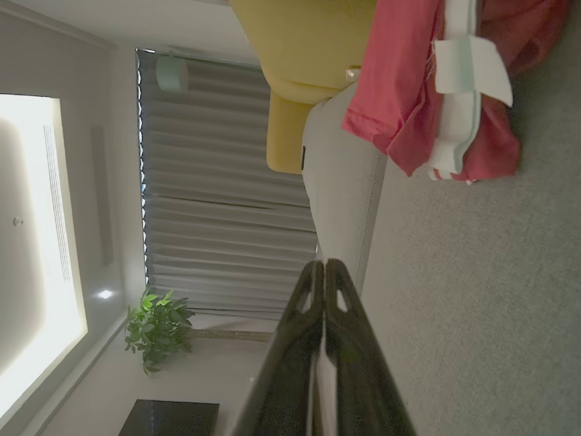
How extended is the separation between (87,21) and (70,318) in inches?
101.35

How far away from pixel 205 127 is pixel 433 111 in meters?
3.831

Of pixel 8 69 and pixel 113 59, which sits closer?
pixel 8 69

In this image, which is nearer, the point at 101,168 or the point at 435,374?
the point at 435,374

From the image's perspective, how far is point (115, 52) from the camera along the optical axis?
3.543m

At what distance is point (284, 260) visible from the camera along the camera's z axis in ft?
13.754

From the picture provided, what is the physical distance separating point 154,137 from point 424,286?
400.9 cm

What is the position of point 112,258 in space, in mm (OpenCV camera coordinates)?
(-2091, 480, 4034)

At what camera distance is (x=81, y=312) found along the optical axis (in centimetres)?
328.1

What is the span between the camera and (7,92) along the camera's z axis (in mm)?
2394

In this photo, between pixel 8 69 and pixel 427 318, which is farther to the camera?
pixel 8 69

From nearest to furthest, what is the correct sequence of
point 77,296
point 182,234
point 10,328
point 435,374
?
point 435,374, point 10,328, point 77,296, point 182,234

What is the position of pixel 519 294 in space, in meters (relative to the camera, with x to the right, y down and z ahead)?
(0.115, 0.038, 0.151)

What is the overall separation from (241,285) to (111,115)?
2388mm

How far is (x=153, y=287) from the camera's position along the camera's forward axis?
4.298 m

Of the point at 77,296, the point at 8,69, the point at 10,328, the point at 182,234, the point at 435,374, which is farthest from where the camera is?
the point at 182,234

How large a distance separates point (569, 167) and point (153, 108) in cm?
408.5

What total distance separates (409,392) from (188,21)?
2395mm

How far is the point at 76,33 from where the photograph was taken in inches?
114.06

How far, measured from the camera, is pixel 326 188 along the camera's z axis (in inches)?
37.36

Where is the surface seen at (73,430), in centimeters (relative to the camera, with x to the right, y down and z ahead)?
(-174.9, 170.2, 260.5)

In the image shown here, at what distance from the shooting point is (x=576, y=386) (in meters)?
0.116

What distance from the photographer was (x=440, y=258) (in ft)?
0.740
